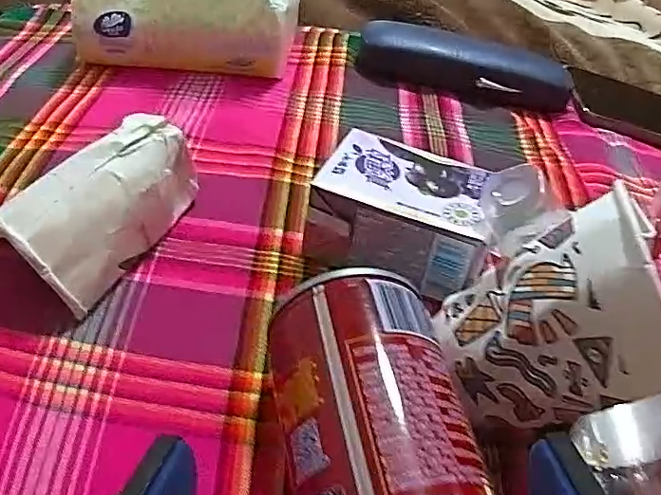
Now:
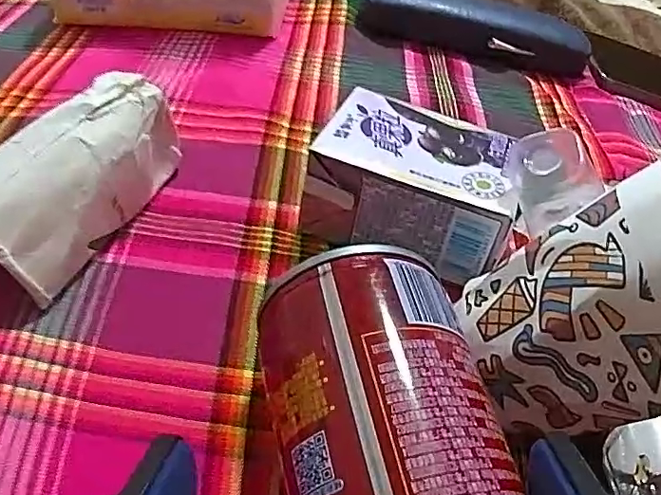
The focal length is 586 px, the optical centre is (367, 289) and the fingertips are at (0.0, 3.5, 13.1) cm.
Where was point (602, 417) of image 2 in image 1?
[561, 410]
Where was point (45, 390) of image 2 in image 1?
[82, 387]
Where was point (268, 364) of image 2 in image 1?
[275, 367]
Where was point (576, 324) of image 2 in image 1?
[537, 330]
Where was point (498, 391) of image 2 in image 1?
[472, 388]
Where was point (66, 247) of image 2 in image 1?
[100, 266]
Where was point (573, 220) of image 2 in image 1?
[535, 243]
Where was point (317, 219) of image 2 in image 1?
[318, 244]
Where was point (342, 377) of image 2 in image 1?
[329, 376]
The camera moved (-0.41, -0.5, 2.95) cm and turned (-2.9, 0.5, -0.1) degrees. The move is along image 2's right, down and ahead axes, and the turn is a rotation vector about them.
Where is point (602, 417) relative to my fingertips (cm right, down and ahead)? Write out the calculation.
In image 1: (561, 410)
Lens distortion: too large to triangulate
Depth: about 13.9 cm
Right of the camera: about 6.0 cm
Down from the camera: about 3.3 cm
From the fingertips = (right, down, depth) - fingertips = (6.0, 3.3, 13.9) - (0.0, 3.5, 13.1) = (6.0, -0.2, 0.8) cm
Between the fingers? no
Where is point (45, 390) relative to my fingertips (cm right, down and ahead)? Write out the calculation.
In image 1: (82, 387)
Lens distortion: too large to triangulate
Depth: about 14.8 cm
Right of the camera: about -9.2 cm
Down from the camera: about 2.9 cm
From the fingertips = (right, down, depth) - fingertips = (-9.2, 2.9, 14.8) - (0.0, 3.5, 13.1) = (-9.2, -0.6, 1.7) cm
Between the fingers? no
